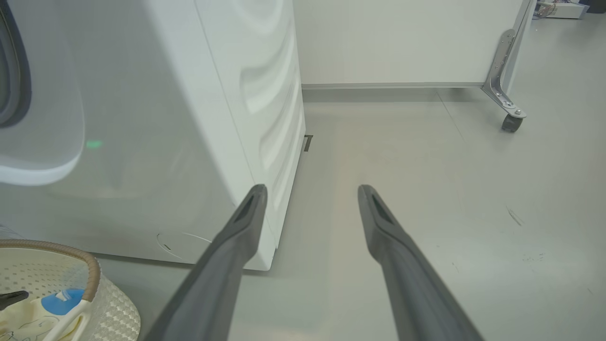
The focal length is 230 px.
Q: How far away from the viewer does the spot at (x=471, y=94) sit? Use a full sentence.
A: In this image, the depth of the spot at (x=471, y=94) is roughly 83.4 centimetres.
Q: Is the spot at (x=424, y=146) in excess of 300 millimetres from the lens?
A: yes
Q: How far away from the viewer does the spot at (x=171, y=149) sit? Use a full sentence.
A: The spot at (x=171, y=149) sits 21.3 centimetres from the camera.
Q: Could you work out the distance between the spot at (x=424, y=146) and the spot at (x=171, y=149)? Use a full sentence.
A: As the crow flies, the spot at (x=424, y=146) to the spot at (x=171, y=149) is 62.7 centimetres.
